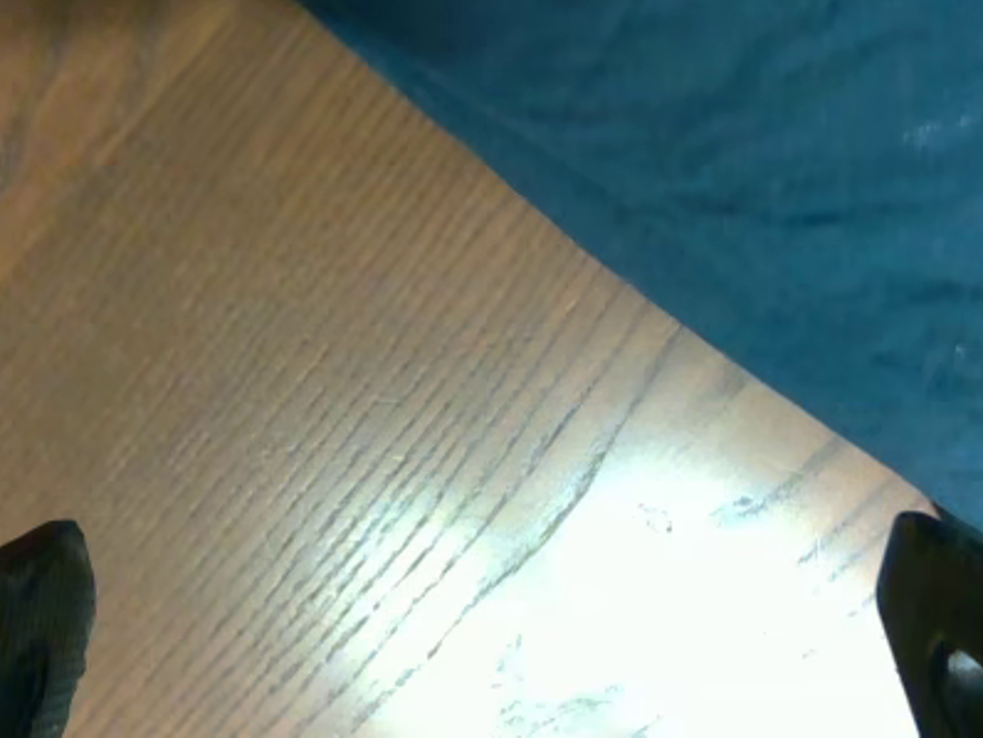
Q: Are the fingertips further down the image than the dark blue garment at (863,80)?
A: Yes.
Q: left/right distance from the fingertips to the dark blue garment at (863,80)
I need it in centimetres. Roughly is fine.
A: Estimate: 10 centimetres right.
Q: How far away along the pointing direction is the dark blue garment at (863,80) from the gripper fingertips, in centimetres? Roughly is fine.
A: Still 14 centimetres.
